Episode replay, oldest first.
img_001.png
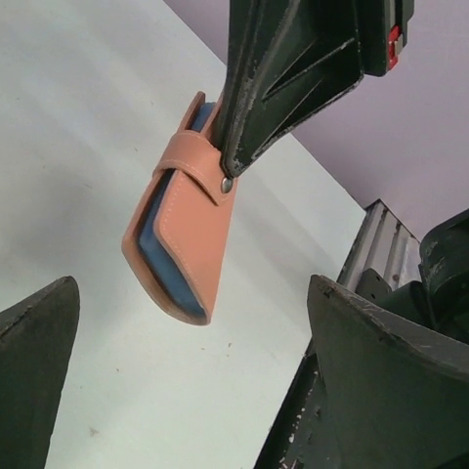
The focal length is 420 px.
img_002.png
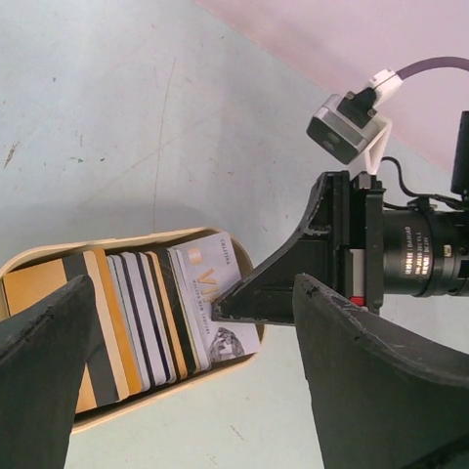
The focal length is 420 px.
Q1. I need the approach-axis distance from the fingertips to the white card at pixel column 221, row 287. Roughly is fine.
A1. approx. 0.08 metres

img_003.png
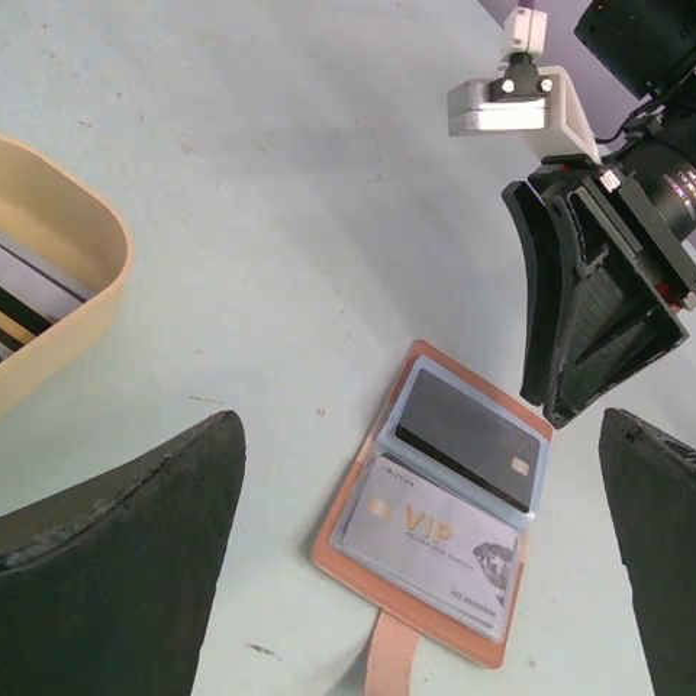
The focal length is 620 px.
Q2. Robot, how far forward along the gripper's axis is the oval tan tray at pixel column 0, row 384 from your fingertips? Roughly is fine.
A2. approx. 0.05 metres

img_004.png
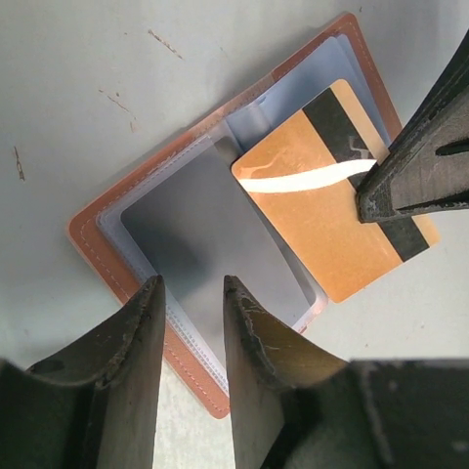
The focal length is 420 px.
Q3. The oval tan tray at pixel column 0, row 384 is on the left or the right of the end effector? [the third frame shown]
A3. left

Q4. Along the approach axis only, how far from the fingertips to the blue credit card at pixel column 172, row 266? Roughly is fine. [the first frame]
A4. approx. 0.02 metres

